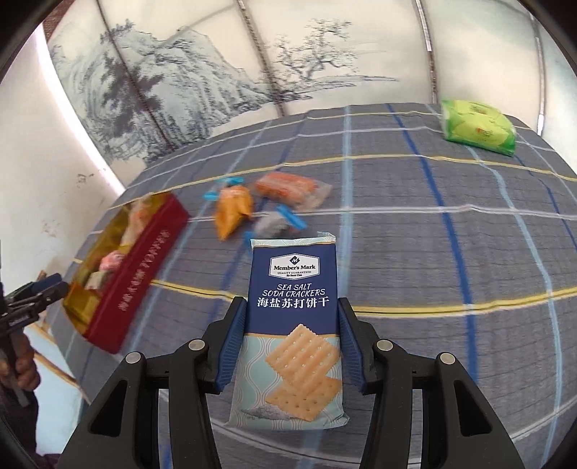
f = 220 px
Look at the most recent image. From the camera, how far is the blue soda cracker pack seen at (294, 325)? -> The blue soda cracker pack seen at (294, 325) lies at roughly 0.106 m from the camera.
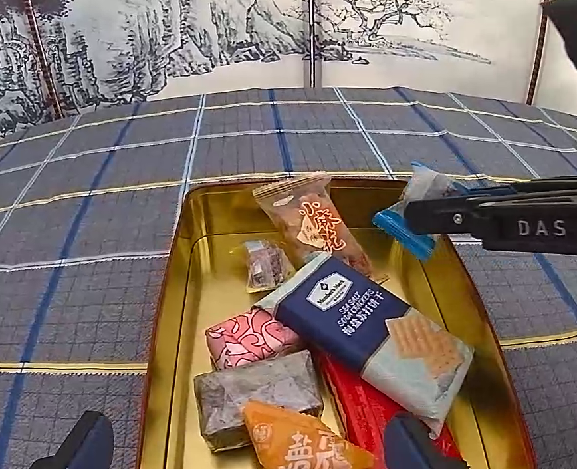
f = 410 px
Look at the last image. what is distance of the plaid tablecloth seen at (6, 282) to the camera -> From the lens, the plaid tablecloth seen at (6, 282) is about 0.292 m away.
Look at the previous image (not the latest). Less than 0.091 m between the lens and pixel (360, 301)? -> no
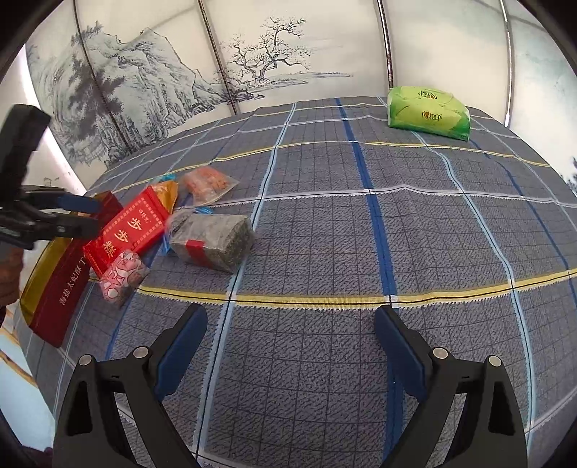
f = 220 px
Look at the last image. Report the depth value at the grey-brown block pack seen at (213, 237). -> The grey-brown block pack seen at (213, 237) appears at a camera distance of 0.149 m.
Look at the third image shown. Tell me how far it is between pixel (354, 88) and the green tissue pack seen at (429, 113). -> The distance of pixel (354, 88) from the green tissue pack seen at (429, 113) is about 0.378 m.
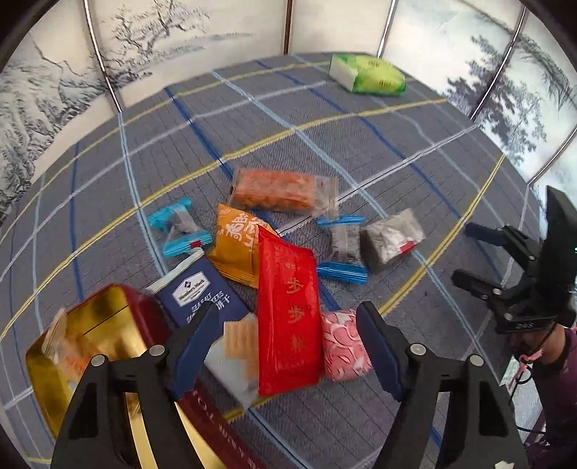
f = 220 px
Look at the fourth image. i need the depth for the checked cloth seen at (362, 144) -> From the lens, the checked cloth seen at (362, 144) is about 0.266 m away.
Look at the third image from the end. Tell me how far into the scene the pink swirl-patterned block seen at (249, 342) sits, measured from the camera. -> From where the picture was taken, the pink swirl-patterned block seen at (249, 342) is about 0.215 m away.
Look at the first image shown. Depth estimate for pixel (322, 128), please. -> The depth of pixel (322, 128) is 0.392 m.
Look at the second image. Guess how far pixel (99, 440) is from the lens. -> The range from the camera to pixel (99, 440) is 0.088 m.
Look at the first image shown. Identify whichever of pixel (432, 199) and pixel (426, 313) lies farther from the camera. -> Of pixel (432, 199) and pixel (426, 313), the camera is farther from pixel (432, 199).
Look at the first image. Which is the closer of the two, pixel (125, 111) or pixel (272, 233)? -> Checking pixel (125, 111) against pixel (272, 233), the one with less depth is pixel (272, 233).
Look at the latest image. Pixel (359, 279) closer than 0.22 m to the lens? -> yes
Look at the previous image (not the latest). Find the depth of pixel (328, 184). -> The estimated depth of pixel (328, 184) from the camera is 0.207 m.
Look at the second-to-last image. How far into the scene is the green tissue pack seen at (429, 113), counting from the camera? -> The distance between the lens and the green tissue pack seen at (429, 113) is 0.230 m.
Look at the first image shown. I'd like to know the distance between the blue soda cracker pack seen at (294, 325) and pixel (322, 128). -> distance from the blue soda cracker pack seen at (294, 325) to pixel (322, 128) is roughly 0.398 m
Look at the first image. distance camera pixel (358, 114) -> The depth at pixel (358, 114) is 0.402 m.
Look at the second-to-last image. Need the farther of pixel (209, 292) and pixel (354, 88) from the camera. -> Between pixel (209, 292) and pixel (354, 88), the more distant from the lens is pixel (354, 88).
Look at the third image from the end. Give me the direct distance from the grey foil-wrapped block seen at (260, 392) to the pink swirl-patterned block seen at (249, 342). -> The estimated distance from the pink swirl-patterned block seen at (249, 342) to the grey foil-wrapped block seen at (260, 392) is 0.034 m.
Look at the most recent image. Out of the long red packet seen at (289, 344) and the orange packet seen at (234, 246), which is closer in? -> Comparing the long red packet seen at (289, 344) and the orange packet seen at (234, 246), the smaller distance from the camera belongs to the long red packet.
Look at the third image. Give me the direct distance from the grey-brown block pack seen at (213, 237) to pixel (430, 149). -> Measured point to point, the grey-brown block pack seen at (213, 237) and pixel (430, 149) are 0.273 m apart.
